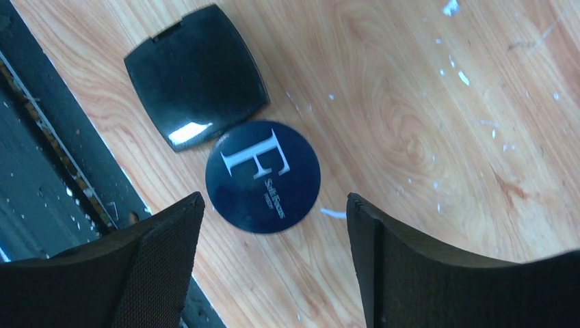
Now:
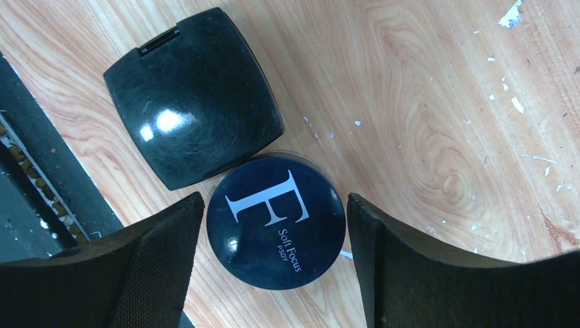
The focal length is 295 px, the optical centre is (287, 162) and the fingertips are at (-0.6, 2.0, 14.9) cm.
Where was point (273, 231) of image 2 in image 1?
[260, 182]
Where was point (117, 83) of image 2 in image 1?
[134, 65]
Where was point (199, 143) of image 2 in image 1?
[199, 113]
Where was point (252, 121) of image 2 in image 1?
[243, 94]
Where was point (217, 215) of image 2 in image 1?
[214, 170]
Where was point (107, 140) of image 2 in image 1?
[124, 117]
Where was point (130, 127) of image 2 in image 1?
[145, 102]
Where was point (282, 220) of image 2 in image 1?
[267, 172]
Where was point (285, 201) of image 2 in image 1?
[269, 156]
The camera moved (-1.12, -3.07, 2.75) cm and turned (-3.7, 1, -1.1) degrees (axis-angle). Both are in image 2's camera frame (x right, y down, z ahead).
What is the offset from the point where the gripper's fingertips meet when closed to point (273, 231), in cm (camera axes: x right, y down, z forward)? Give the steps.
Same point in image 1: (260, 182)
Lens distortion: small
Without the rotation = (260, 182) rotated by (3.7, -1, 1.1) degrees = (255, 162)
Shift in y = 162 − 231 = -69 px
Pixels from centre = 162 − 162 = 0 px
Depth = (focal length × move down − pixels from centre × move ahead) ÷ shift = (295 × (-3.07) − 0 × 2.75) ÷ (-69) = (-905.65 − 0) ÷ (-69) = -905.65 ÷ (-69) = 13.1 cm
Right of the camera = (x − centre x) × depth ÷ focal length = (273 − 287) × 13.1 ÷ 295 = -0.6 cm
Down from the camera = (y − centre y) × depth ÷ focal length = (231 − 162) × 13.1 ÷ 295 = 3.1 cm
From the fingertips = (right, down, depth) − fingertips = (-0.6, 3.1, 13.1) − (-0.6, 2.0, 14.9) = (0.0, 1.1, -1.8) cm
Is that point where the fingertips would close? yes
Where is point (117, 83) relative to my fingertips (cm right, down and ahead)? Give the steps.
Same point in image 1: (134, 65)
Lens distortion: small
Without the rotation = (134, 65) rotated by (3.7, -1, 1.1) degrees = (126, 39)
Shift in y = 39 − 83 = -44 px
Pixels from centre = 39 − 162 = -123 px
Depth = (focal length × move down − pixels from centre × move ahead) ÷ shift = (295 × (-3.07) − (-123) × 2.75) ÷ (-44) = (-905.65 − (-338.25)) ÷ (-44) = -567.4 ÷ (-44) = 12.9 cm
Right of the camera = (x − centre x) × depth ÷ focal length = (117 − 287) × 12.9 ÷ 295 = -7.4 cm
Down from the camera = (y − centre y) × depth ÷ focal length = (83 − 162) × 12.9 ÷ 295 = -3.5 cm
From the fingertips = (right, down, depth) − fingertips = (-7.4, -3.5, 12.9) − (-0.6, 2.0, 14.9) = (-6.8, -5.5, -2.0) cm
Is that point where the fingertips would close? no
